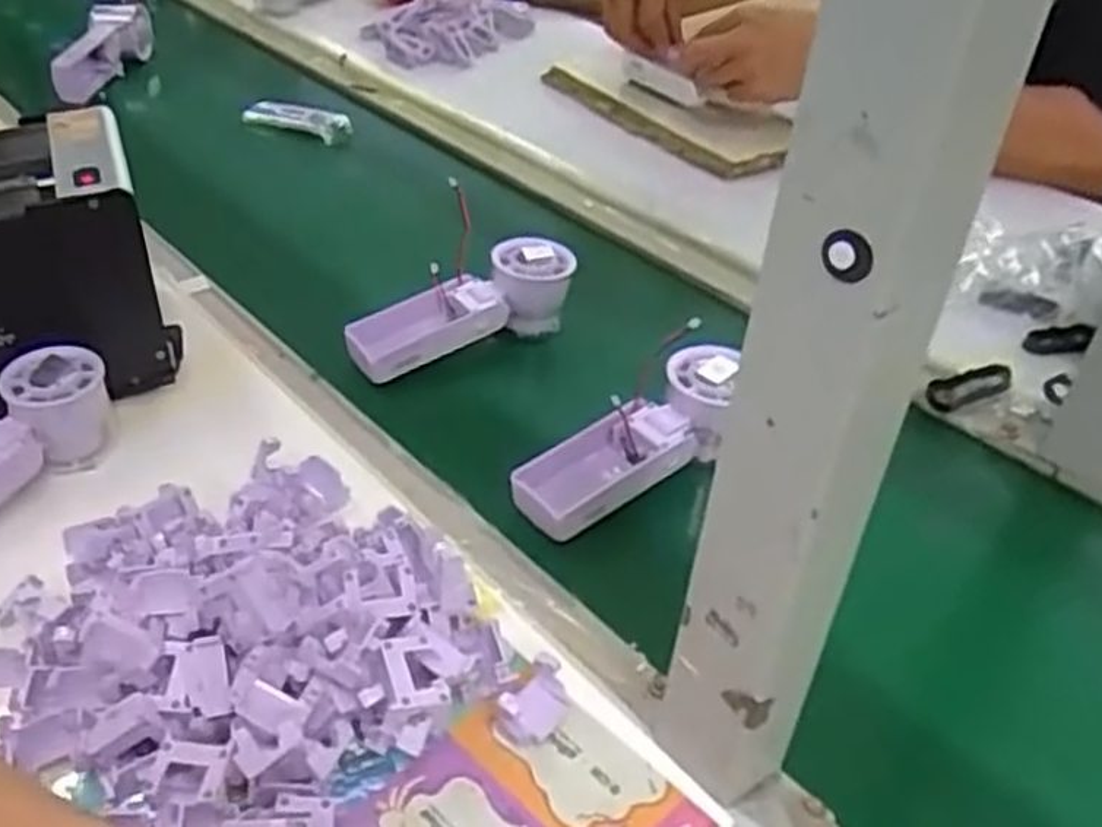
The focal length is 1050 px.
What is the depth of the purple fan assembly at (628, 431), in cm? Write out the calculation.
Edges: (523, 516), (741, 355)
True span ≈ 15.8 cm
Span in the image = √((741 − 523)² + (516 − 355)²) = 271 px
Distance = focal length × true span / span in the image = 1050 × 15.8 / 271 = 61.2 cm
